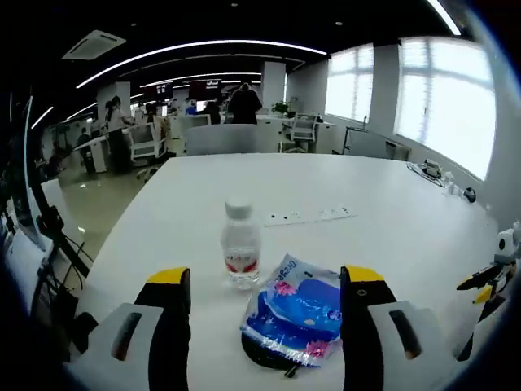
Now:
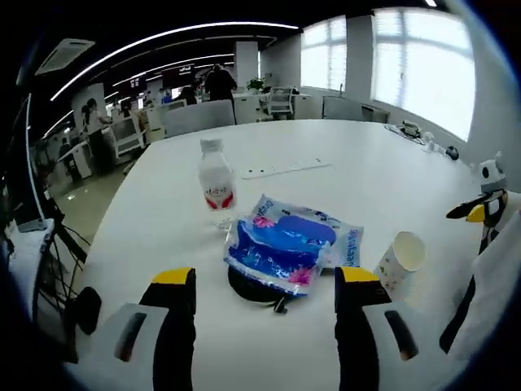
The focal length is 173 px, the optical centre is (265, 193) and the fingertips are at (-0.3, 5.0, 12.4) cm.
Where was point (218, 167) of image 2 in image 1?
[244, 235]
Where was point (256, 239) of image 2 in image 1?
[277, 312]
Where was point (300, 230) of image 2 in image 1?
[321, 299]
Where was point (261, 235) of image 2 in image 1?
[282, 308]
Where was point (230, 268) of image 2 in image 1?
[246, 335]
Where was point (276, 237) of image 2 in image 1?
[297, 310]
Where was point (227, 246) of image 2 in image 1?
[245, 316]
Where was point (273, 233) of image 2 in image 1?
[294, 304]
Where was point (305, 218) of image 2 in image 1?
[327, 283]
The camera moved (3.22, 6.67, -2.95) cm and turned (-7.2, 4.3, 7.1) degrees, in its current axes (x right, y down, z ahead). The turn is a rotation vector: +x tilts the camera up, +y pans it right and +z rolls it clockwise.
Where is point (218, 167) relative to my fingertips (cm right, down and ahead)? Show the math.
Same point in image 1: (244, 235)
Lens distortion: small
Without the rotation = (244, 235) rotated by (7.2, -4.3, -7.1) degrees = (235, 216)
Disparity in y = 216 - 167 = 49 px
Pixels from centre = 216 - 193 = 23 px
Depth = (focal length * move down - pixels from centre * move ahead) / disparity = (173 * 6.67 - 23 * (-2.95)) / 49 = (1153.91 - (-67.85)) / 49 = 1221.76 / 49 = 24.9 cm
Right of the camera: about -7.0 cm
Down from the camera: about -3.9 cm
From the fingertips = (right, down, depth) - fingertips = (-7.0, -3.9, 24.9) - (-0.3, 5.0, 12.4) = (-6.7, -8.9, 12.5) cm
Between the fingers? no
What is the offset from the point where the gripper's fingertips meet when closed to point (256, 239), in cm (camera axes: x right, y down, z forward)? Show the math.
Same point in image 1: (277, 312)
Lens distortion: too large to triangulate
Depth by eye: about 23.9 cm
Right of the camera = (x - centre x) * depth / focal length = (256 - 265) * 23.9 / 173 = -1.2 cm
Down from the camera = (y - centre y) * depth / focal length = (239 - 193) * 23.9 / 173 = 6.4 cm
From the fingertips = (right, down, depth) - fingertips = (-1.2, 6.4, 23.9) - (-0.3, 5.0, 12.4) = (-0.9, 1.4, 11.5) cm
Between the fingers? no
